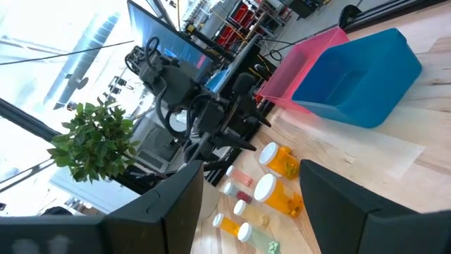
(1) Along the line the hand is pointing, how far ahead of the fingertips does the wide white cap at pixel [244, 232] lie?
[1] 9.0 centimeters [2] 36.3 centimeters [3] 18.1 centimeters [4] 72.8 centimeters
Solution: 3
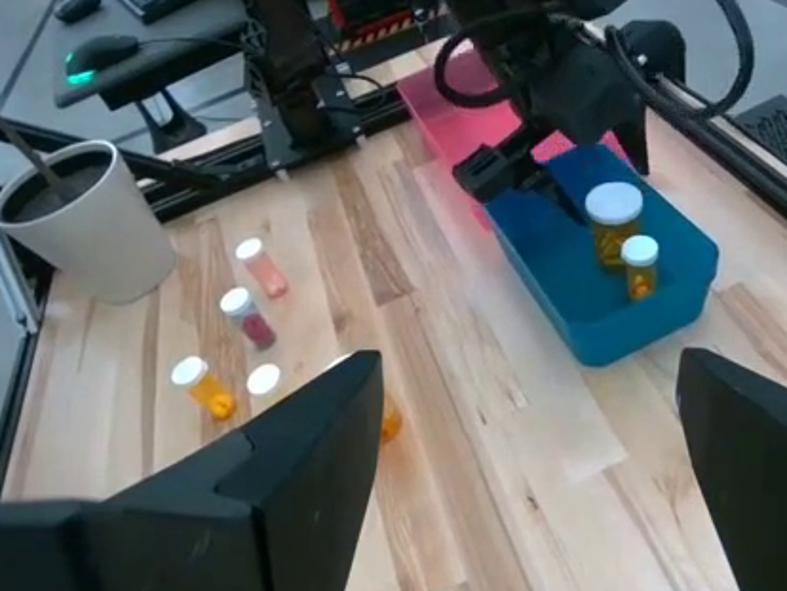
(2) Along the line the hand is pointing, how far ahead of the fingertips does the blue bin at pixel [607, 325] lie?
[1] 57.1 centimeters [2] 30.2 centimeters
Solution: 2
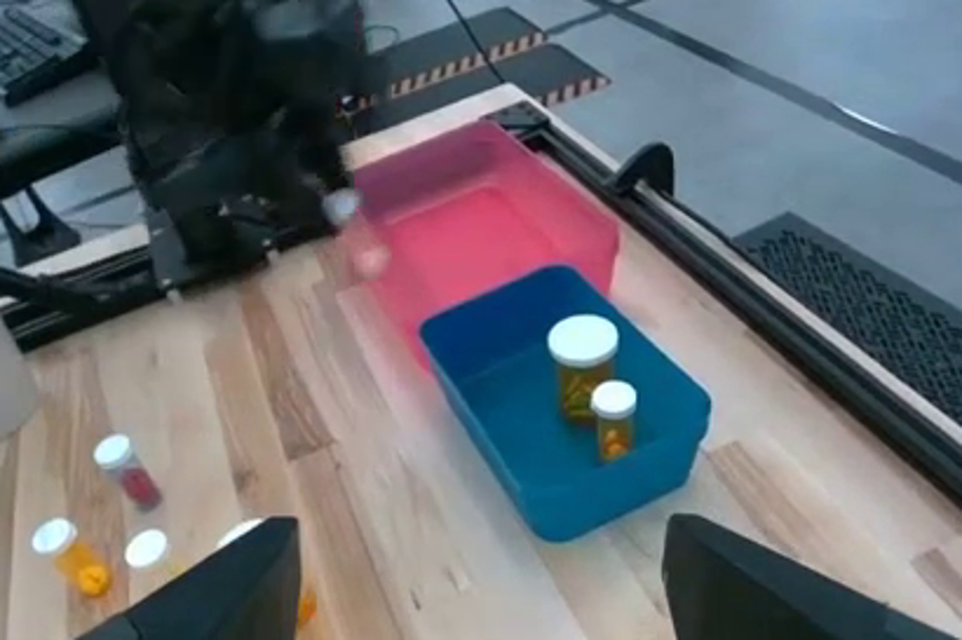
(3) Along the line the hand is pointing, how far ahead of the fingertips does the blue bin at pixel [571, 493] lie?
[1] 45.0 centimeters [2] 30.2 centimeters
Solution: 2
